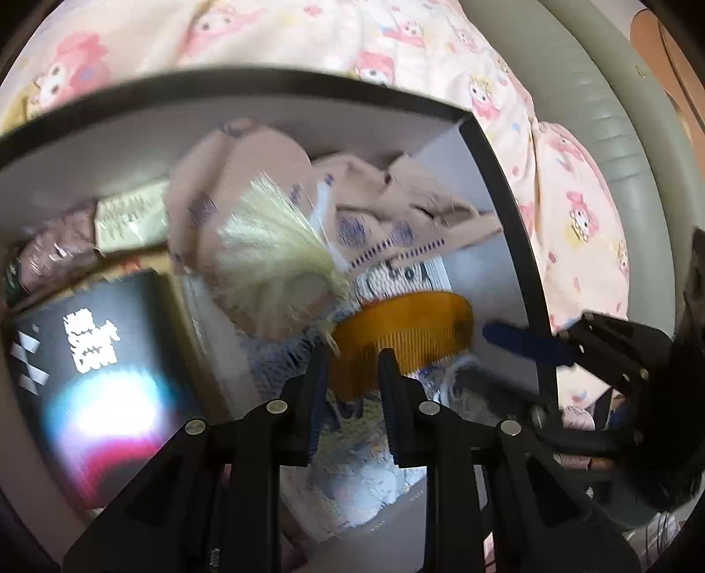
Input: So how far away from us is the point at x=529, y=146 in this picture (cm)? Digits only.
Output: 28.5
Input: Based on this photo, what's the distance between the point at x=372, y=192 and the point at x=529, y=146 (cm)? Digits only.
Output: 32.6
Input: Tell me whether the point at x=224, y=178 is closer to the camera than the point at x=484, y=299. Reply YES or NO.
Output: YES.
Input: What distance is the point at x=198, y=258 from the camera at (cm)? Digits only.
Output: 9.8
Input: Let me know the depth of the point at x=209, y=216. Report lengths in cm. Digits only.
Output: 9.5
